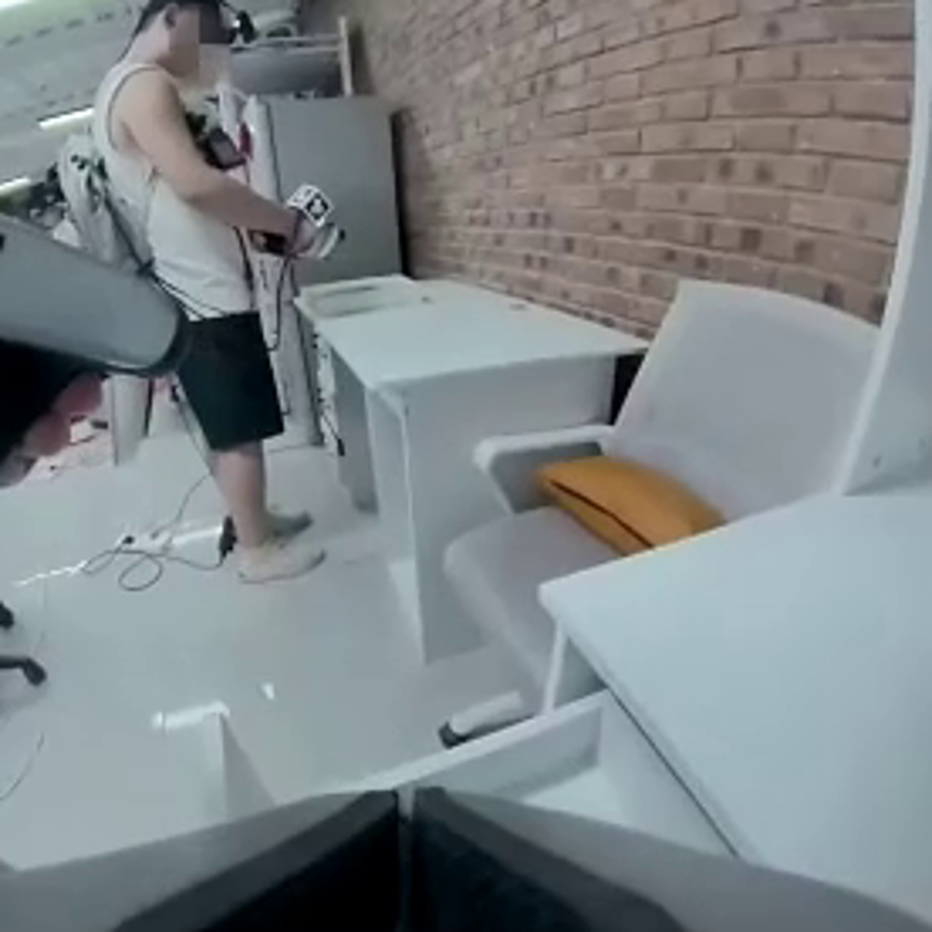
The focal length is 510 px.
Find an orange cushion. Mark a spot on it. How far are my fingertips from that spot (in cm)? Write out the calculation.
Where the fingertips would meet: pixel (378, 781), depth ~ 10.7 cm
Orange cushion: pixel (629, 504), depth ~ 81.5 cm
Forward = object depth - fingertip depth = 81.5 - 10.7 = 70.8 cm
Right of the fingertips ~ 37.6 cm
Down from the fingertips ~ -11.5 cm
Total distance = sqrt(forward**2 + right**2 + down**2) = sqrt(70.8**2 + 37.6**2 + (-11.5)**2) = 81.0 cm
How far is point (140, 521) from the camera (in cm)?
199.5
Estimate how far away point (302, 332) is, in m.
2.19
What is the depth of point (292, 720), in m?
1.18
